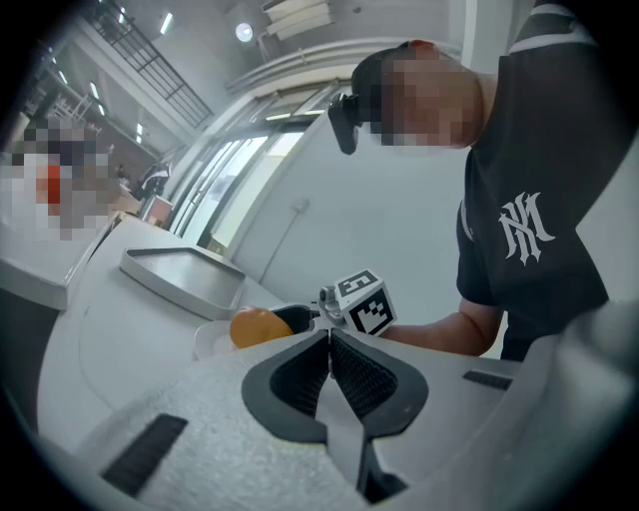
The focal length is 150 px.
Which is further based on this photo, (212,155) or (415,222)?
(212,155)

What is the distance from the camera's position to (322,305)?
0.716 ft

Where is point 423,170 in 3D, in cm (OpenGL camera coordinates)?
(59.5, 50.1, -72.7)

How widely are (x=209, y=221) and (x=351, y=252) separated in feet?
6.746

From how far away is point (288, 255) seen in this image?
2.843ft

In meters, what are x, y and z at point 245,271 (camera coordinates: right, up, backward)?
(-0.523, -0.118, -0.937)

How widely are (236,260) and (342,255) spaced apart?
0.753 meters

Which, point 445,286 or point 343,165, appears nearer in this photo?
point 445,286

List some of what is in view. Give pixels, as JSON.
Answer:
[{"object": "food", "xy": [255, 326]}]

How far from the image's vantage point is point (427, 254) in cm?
64.2

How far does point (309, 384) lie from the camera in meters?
0.075

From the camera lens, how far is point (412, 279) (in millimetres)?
643

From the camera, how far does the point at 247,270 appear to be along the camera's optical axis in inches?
36.75

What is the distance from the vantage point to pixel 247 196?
1677 mm

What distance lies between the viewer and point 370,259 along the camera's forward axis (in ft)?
2.371

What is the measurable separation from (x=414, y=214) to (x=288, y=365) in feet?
2.781

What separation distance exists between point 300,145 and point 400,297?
128.4cm

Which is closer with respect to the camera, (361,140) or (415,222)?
(415,222)
